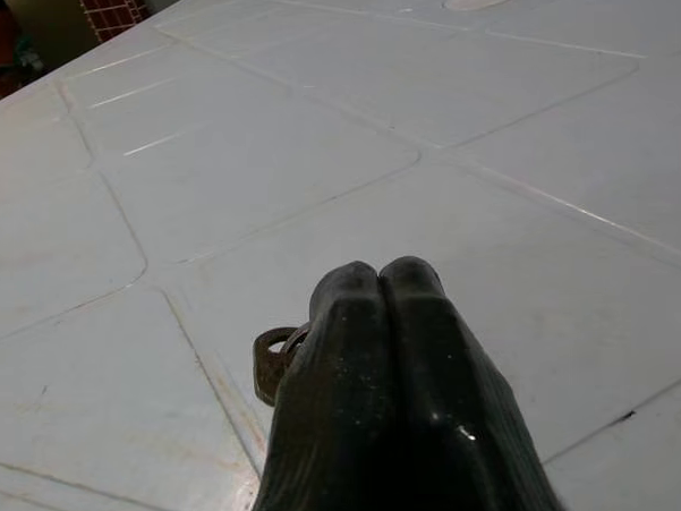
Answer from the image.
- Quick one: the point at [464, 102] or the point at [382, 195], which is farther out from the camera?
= point at [464, 102]
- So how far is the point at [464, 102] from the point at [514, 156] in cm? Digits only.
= 5.1
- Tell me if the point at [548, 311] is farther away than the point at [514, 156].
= no
